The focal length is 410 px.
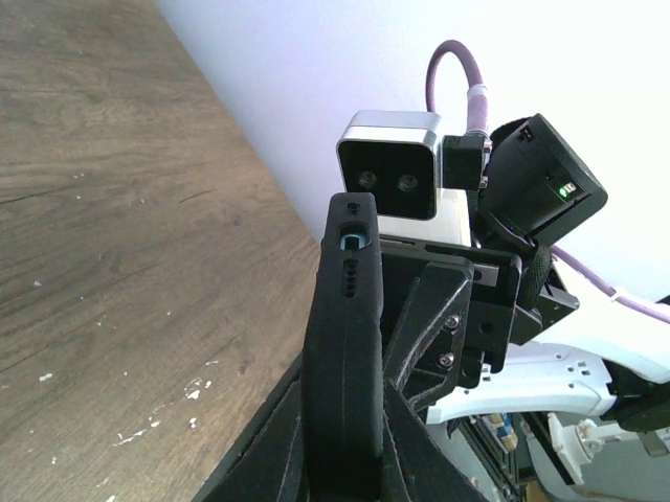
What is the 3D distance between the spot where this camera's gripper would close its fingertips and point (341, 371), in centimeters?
3.2

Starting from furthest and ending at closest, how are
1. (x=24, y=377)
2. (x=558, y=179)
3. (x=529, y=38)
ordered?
(x=529, y=38)
(x=24, y=377)
(x=558, y=179)

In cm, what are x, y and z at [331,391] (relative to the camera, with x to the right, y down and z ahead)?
(-0.1, 2.2, 6.6)

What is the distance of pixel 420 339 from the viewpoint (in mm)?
153

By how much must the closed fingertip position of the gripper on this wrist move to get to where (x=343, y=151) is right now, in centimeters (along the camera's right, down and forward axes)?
(0.1, -7.9, 8.3)

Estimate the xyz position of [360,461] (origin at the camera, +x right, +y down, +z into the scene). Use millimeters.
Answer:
(3, 33, 65)

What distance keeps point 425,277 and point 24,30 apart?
53.2 cm

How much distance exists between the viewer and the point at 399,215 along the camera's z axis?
197 millimetres

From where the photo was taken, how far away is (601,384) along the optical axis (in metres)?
0.42

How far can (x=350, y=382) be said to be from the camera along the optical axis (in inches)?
2.60

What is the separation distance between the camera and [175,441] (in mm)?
364

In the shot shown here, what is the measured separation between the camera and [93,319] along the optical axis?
0.36 m

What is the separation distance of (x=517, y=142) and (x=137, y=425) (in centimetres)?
36.2

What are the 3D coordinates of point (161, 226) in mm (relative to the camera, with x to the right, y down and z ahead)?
(-203, -32, 468)

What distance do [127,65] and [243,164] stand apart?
20.6 centimetres

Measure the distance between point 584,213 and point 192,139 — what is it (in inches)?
20.31

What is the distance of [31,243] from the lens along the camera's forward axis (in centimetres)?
34.7

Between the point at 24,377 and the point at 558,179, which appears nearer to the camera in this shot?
the point at 558,179

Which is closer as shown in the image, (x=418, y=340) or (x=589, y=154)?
(x=418, y=340)

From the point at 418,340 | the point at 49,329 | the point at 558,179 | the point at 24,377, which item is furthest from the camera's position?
the point at 49,329

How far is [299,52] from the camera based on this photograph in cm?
68.7

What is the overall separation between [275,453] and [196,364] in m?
0.39

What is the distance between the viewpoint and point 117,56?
1.790 ft

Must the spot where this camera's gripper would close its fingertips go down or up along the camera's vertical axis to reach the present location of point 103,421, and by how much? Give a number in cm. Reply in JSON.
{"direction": "down", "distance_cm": 10.0}

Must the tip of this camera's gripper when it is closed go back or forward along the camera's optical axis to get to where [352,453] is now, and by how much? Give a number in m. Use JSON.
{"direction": "back", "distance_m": 0.030}

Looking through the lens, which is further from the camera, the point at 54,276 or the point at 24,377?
the point at 54,276

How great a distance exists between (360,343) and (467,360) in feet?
0.51
